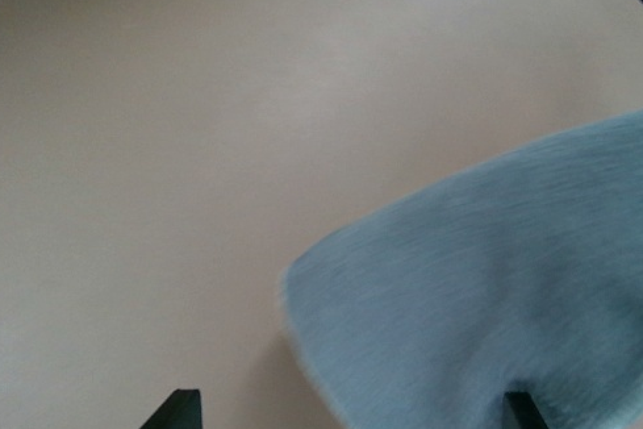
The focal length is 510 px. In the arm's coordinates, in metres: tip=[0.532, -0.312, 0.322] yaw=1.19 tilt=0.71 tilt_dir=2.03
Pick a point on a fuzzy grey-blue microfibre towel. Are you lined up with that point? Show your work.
Fuzzy grey-blue microfibre towel: at (568, 270)
Spot straight below the gripper: (184, 426)
Offset right in the picture ≈ 0.039 m
Offset up in the picture ≈ 0.033 m
Picture right, in the arm's axes = (cos(yaw), sin(yaw)) = (cos(1.19), sin(1.19)) = (0.372, 0.928)
Picture up, in the arm's axes = (-sin(yaw), cos(yaw)) = (-0.928, 0.372)
Move = offset right × picture right + offset up × picture up = 0.039 × (0.372, 0.928) + 0.033 × (-0.928, 0.372) = (-0.016, 0.048) m
Goal = tip + move = (0.532, -0.312) + (-0.016, 0.048) = (0.516, -0.264) m
Distance to move = √((-0.016)² + 0.048²) = 0.051 m
Lined up (within 0.02 m)? 0.051 ≥ 0.02, so no
